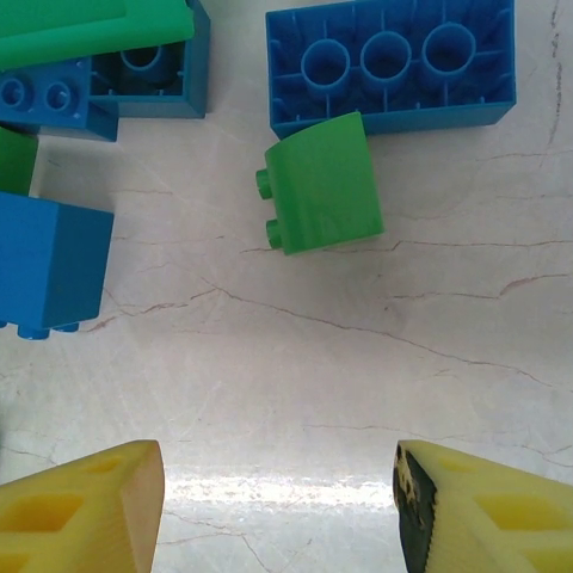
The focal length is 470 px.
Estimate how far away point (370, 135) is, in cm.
14.7
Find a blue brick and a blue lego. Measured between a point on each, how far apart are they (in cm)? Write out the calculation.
Blue brick: at (43, 98), depth ≈ 14.3 cm
Blue lego: at (412, 65), depth ≈ 12.7 cm
Gap in the image plane ≈ 10.8 cm
Depth gap = 14.3 − 12.7 = 1.6 cm
Total distance = √(gap in the image plane² + depth gap²) = √(10.8² + 1.6²) = 10.9 cm
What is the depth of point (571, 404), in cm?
14.0
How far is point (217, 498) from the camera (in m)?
0.164
